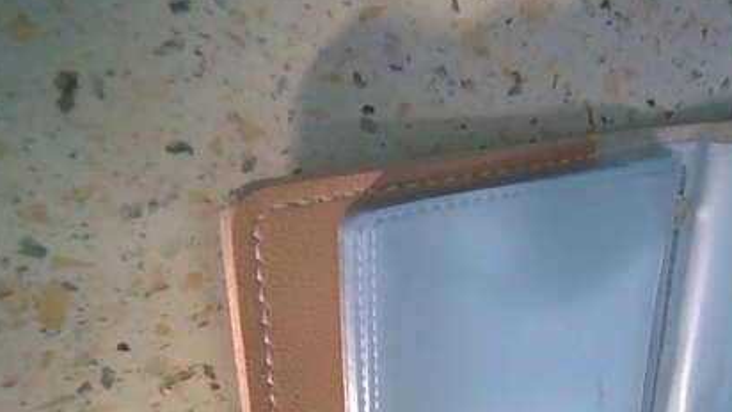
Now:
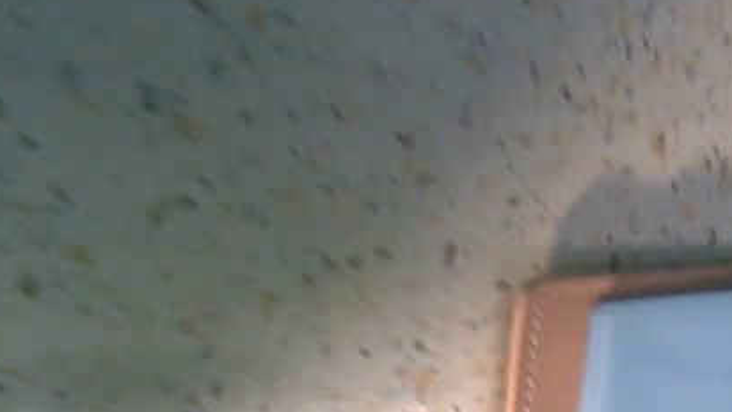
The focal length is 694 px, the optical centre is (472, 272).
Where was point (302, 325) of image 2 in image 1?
out of view
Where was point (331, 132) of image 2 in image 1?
out of view
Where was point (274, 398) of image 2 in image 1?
out of view
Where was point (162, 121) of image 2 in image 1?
out of view
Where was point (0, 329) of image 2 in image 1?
out of view
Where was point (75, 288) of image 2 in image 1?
out of view
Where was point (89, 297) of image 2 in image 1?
out of view
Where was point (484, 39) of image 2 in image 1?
out of view
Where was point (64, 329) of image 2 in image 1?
out of view
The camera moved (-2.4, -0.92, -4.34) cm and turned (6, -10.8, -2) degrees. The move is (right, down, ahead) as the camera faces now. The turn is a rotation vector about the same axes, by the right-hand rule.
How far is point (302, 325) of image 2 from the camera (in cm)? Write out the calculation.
Same point in image 1: out of view, so can't triangulate
Depth ≈ 11.8 cm
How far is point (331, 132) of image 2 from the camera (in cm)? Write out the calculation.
Same point in image 1: out of view, so can't triangulate
Depth ≈ 11.2 cm
